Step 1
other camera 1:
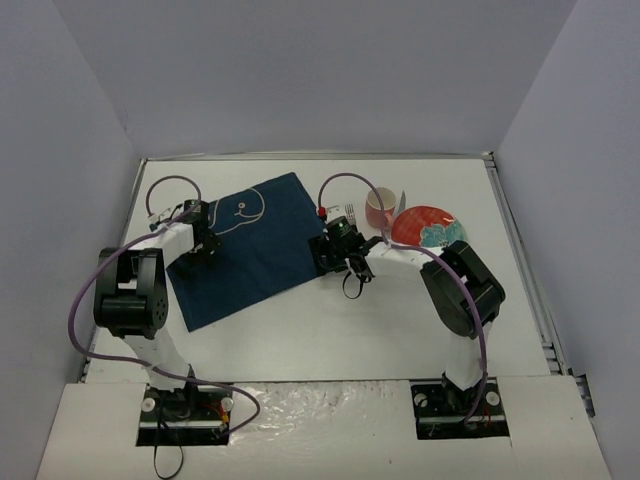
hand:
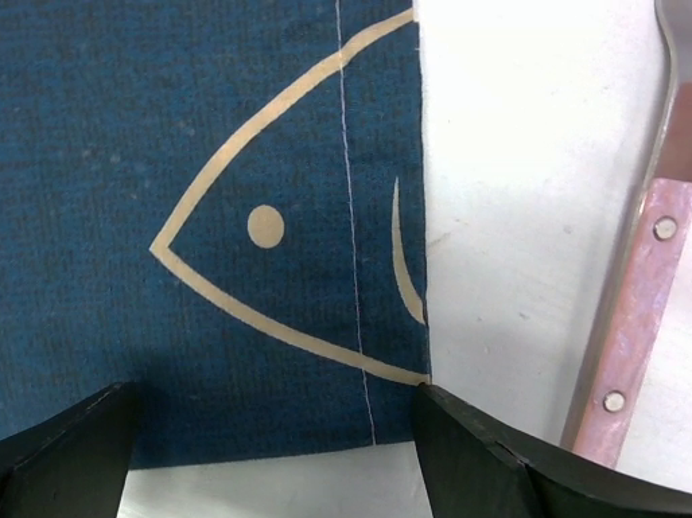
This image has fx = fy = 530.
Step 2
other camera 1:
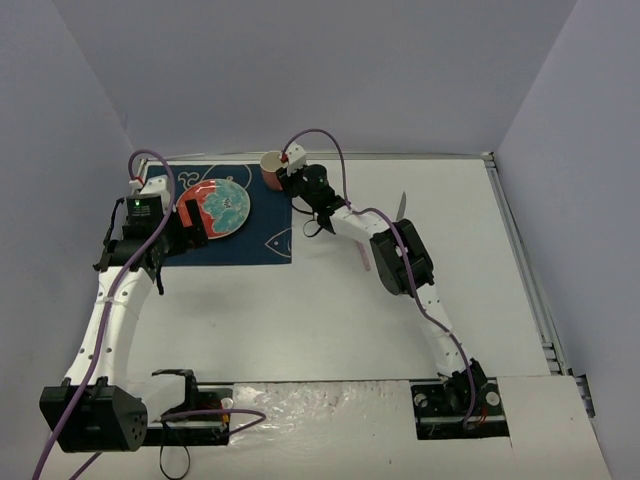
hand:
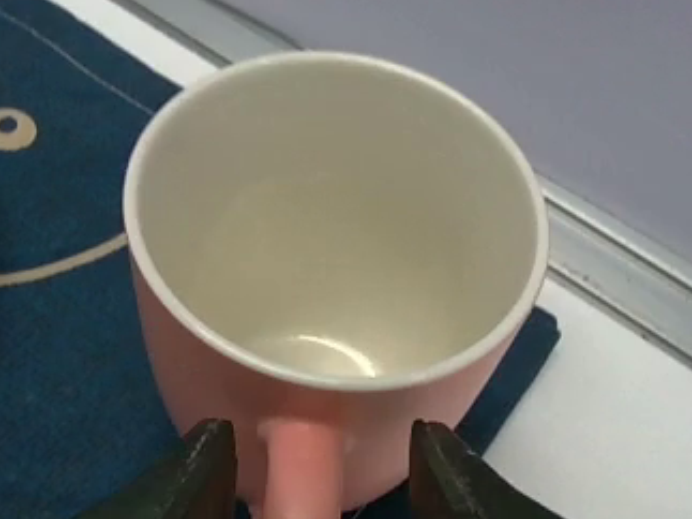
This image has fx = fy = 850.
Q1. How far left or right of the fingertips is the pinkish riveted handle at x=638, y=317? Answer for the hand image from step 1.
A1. That's 0.099 m to the right.

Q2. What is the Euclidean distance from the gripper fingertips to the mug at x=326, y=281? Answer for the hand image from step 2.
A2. 0.072 m, roughly.

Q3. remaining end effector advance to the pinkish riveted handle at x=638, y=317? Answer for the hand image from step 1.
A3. Approximately 0.012 m.

